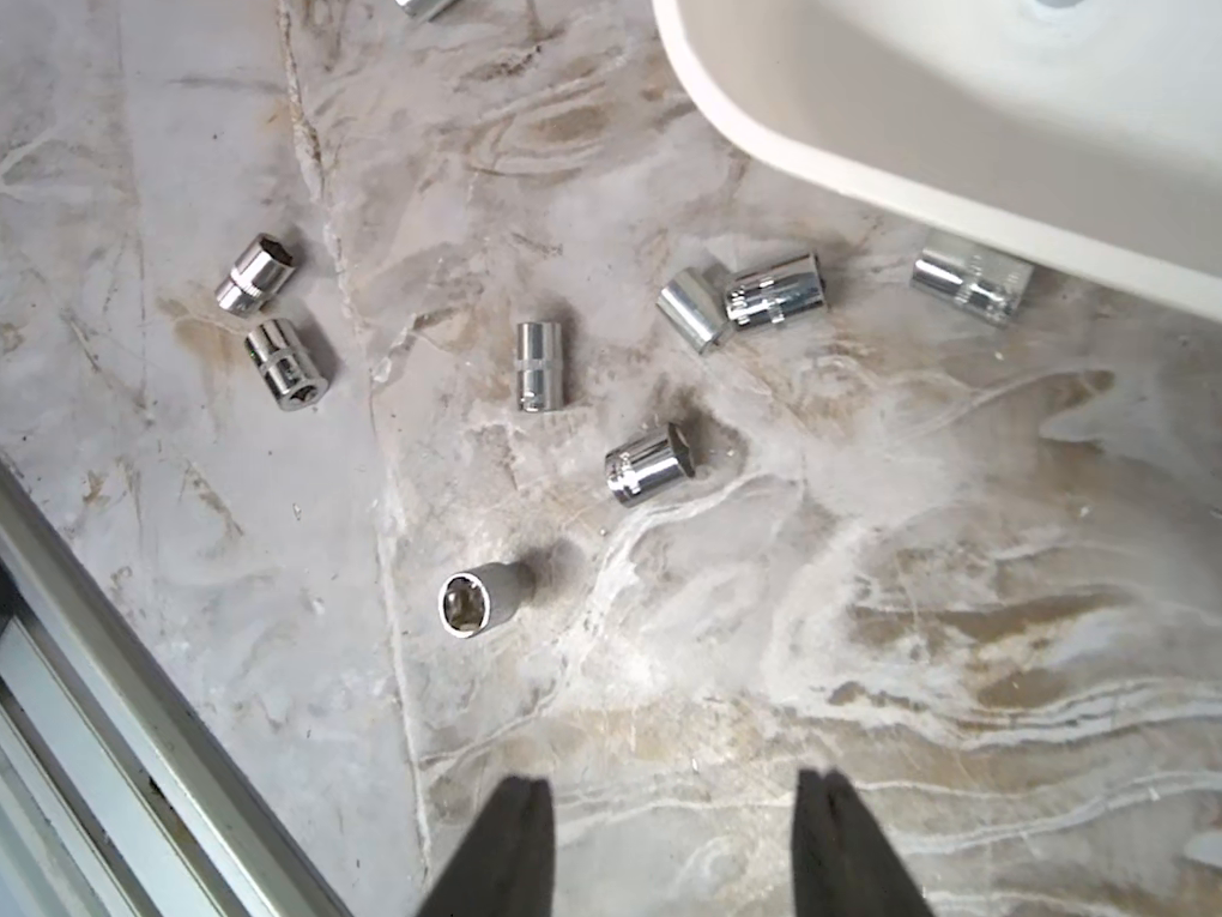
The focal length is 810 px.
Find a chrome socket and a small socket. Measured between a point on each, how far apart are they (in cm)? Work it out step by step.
Chrome socket: pixel (265, 263), depth ≈ 27.1 cm
Small socket: pixel (648, 463), depth ≈ 21.9 cm
Gap across the image ≈ 14.2 cm
Depth gap = 27.1 − 21.9 = 5.2 cm
Total distance = √(gap across the image² + depth gap²) = √(14.2² + 5.2²) = 15.1 cm
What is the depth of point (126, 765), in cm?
29.5
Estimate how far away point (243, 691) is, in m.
0.28
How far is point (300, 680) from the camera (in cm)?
27.1
